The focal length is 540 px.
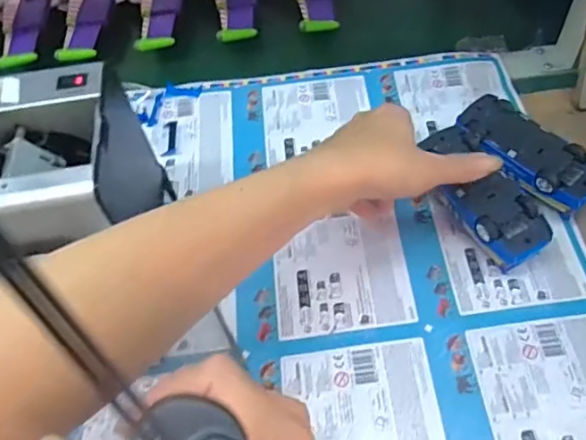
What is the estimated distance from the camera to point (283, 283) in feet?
1.456

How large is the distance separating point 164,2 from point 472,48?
0.354 meters

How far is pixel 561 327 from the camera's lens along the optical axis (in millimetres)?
397

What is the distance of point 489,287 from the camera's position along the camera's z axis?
1.385 feet

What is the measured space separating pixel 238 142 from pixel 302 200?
238 millimetres

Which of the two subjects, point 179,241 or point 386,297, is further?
point 386,297

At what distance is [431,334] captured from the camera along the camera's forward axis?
407 millimetres

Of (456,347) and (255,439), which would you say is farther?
(456,347)

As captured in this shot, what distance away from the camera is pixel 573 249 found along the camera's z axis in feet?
1.419

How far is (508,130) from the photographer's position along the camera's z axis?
456mm

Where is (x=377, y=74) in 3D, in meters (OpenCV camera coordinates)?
(0.090, -0.155, 0.566)

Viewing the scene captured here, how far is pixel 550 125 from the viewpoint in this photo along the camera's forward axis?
0.530m

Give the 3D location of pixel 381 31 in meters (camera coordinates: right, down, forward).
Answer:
(0.163, -0.344, 0.968)

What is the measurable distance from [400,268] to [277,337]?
0.113 metres

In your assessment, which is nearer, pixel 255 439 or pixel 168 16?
pixel 255 439

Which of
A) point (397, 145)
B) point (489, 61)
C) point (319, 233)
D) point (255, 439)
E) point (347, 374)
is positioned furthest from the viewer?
point (489, 61)

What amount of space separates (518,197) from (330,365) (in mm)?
198

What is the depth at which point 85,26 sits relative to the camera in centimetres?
62.4

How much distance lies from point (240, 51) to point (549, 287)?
1.452 ft

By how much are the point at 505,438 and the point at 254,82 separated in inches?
16.06

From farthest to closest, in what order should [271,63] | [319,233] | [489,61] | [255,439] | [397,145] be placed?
[271,63]
[489,61]
[319,233]
[397,145]
[255,439]

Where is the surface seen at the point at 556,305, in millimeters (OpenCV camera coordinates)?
(206, 67, 408)

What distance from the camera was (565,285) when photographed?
1.364 ft
